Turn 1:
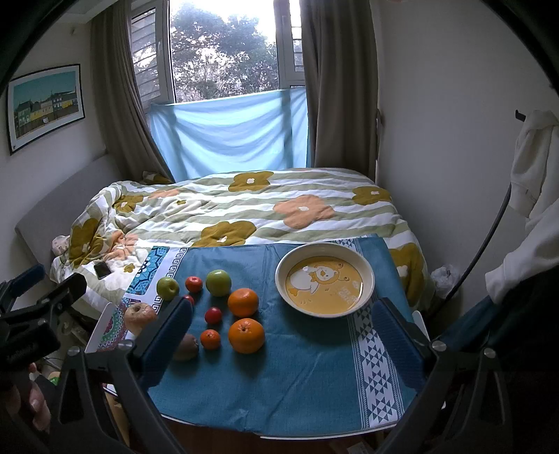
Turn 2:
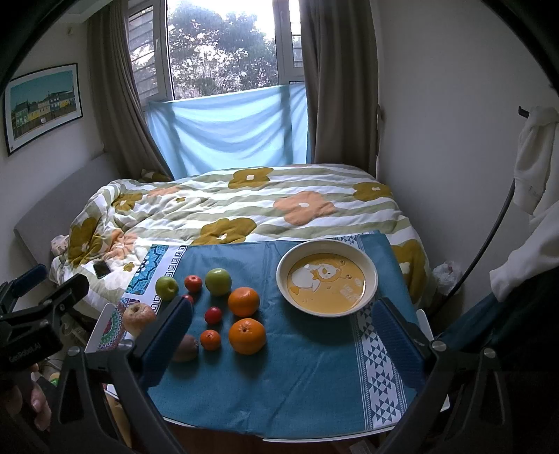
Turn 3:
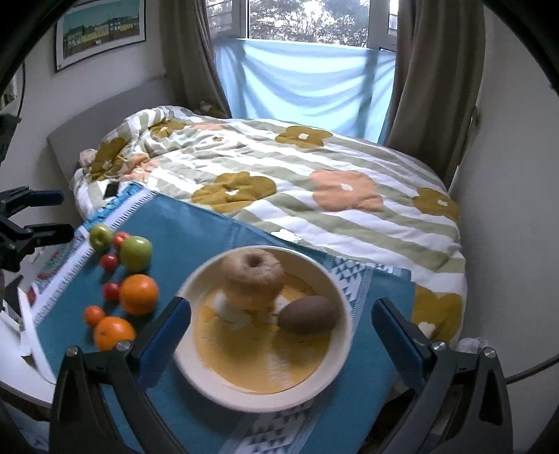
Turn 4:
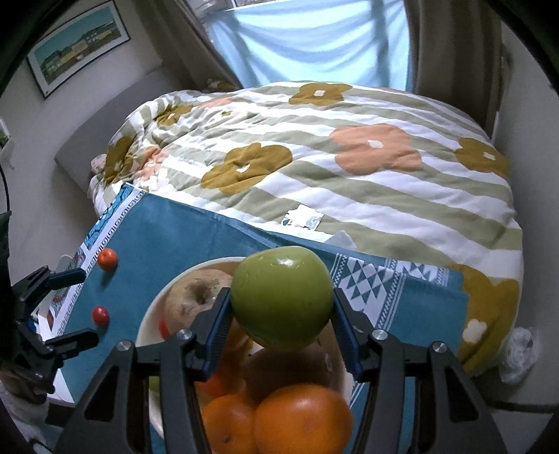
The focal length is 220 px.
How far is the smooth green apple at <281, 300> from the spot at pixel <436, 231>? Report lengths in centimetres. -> around 42.5 cm
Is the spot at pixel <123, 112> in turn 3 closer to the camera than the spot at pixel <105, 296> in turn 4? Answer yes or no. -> no
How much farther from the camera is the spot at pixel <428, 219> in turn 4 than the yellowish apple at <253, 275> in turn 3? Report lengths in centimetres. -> 17.2 cm
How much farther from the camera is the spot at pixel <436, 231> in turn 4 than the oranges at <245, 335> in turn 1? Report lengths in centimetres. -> 5.5 cm
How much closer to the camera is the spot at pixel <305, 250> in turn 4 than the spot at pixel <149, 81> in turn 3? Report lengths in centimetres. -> 96.7 cm
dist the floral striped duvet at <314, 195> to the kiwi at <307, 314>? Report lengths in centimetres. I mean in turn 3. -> around 55.0 cm
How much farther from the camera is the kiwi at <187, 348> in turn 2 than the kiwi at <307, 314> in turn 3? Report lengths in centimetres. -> 8.3 cm
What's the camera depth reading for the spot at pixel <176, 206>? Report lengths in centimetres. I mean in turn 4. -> around 31.1 cm
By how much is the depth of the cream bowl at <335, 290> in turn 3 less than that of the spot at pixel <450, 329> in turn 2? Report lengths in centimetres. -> 23.9 cm
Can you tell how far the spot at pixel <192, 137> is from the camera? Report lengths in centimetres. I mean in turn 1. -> around 149.2 cm
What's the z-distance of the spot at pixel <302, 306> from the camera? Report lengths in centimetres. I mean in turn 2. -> around 37.6 cm
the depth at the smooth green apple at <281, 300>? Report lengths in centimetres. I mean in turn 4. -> around 8.6 cm
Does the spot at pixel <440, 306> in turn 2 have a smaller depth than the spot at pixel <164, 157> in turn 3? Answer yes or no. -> yes
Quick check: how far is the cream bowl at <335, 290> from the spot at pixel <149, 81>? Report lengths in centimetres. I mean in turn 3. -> around 184.9 cm
